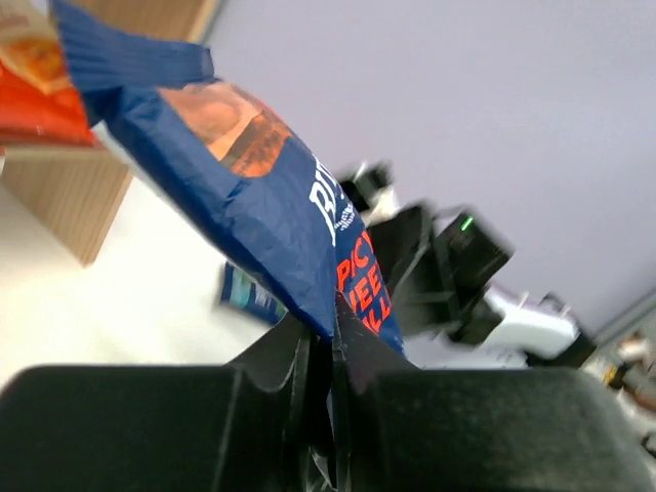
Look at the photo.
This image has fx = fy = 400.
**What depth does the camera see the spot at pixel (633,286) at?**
It's roughly 0.702 m from the lens.

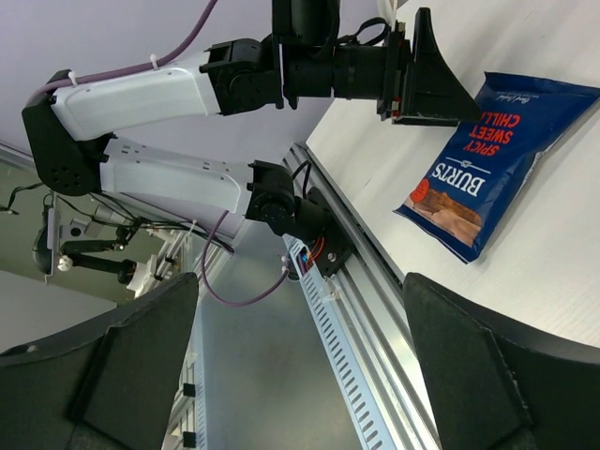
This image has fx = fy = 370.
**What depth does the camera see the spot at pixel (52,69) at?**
It's roughly 0.651 m from the lens.

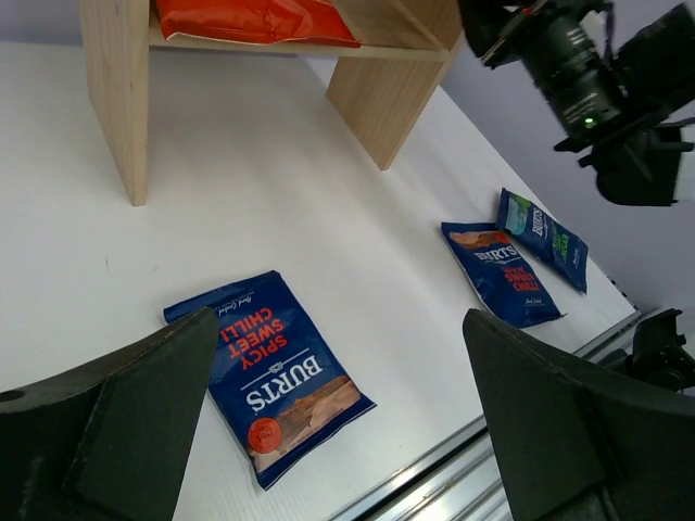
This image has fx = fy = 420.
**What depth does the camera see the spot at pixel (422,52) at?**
It's roughly 0.519 m from the lens.

